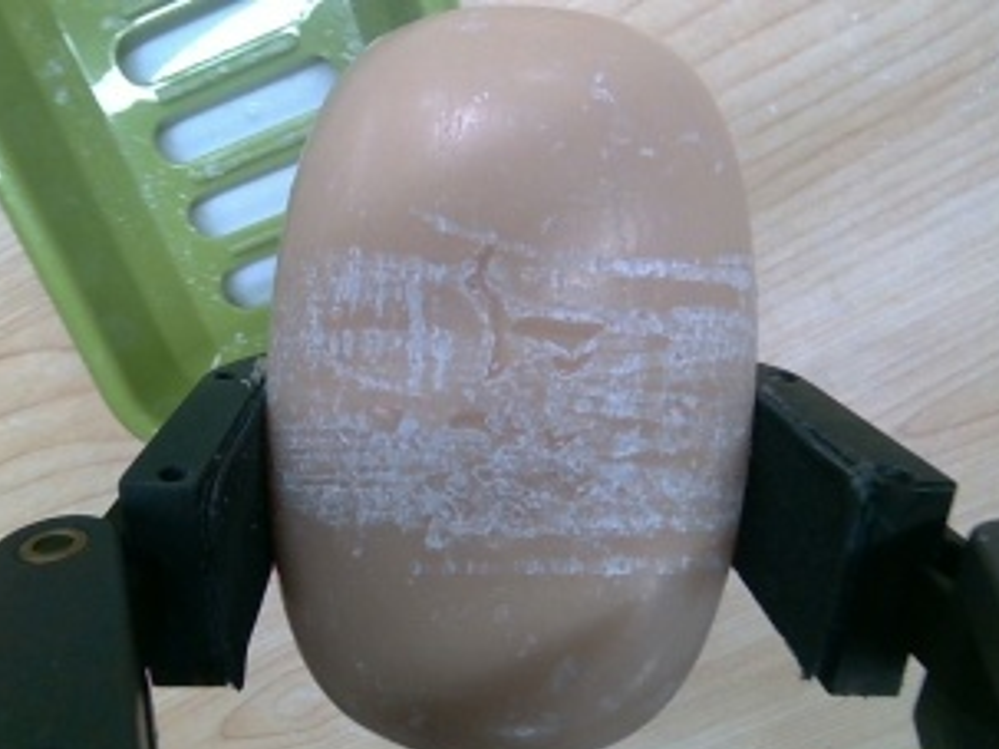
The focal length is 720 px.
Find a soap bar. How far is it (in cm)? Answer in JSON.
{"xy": [512, 364], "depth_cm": 6.6}
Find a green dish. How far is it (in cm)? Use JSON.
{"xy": [133, 107], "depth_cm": 15.4}
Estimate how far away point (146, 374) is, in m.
0.153
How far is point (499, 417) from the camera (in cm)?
6.7
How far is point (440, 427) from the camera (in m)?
0.067
